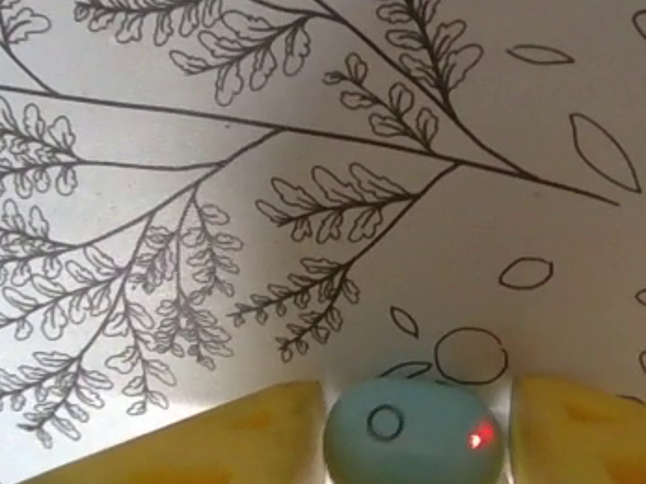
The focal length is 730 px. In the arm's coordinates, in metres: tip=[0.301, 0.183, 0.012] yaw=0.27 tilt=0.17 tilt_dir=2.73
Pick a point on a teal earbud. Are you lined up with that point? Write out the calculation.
Teal earbud: at (408, 451)
Spot straight below the gripper: (418, 412)
Error right in the image ~ -0.001 m
Error up in the image ~ 0.001 m
Image right, in the arm's axes = (cos(yaw), sin(yaw)) = (cos(0.27), sin(0.27)) = (0.964, 0.267)
Image up, in the arm's axes = (-sin(yaw), cos(yaw)) = (-0.267, 0.964)
Move = error right * image right + error up * image up = -0.001 * (0.964, 0.267) + 0.001 * (-0.267, 0.964) = (-0.001, 0.001) m
Goal = tip + move = (0.301, 0.183) + (-0.001, 0.001) = (0.300, 0.184) m
Distance to move = sqrt((-0.001)**2 + 0.001**2) = 0.001 m
Lined up (within 0.02 m)? 0.001 < 0.02, so yes
